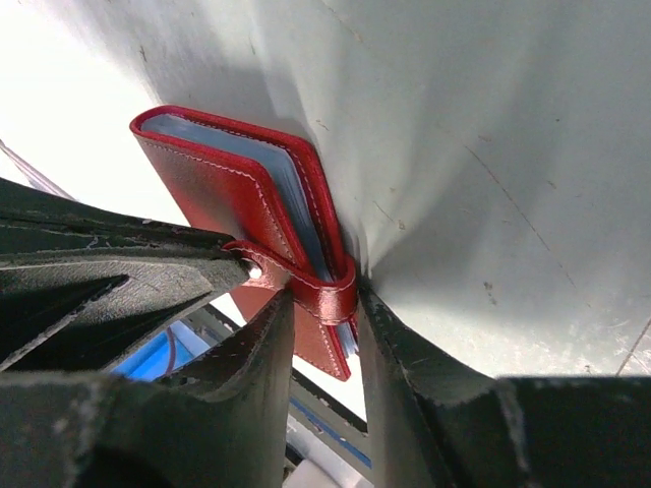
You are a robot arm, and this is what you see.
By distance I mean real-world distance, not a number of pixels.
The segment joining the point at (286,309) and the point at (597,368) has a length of 7.8 centimeters.
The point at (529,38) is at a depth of 6.1 centimeters.
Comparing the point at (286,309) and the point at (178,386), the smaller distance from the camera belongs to the point at (178,386).
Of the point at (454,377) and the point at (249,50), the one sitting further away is the point at (249,50).
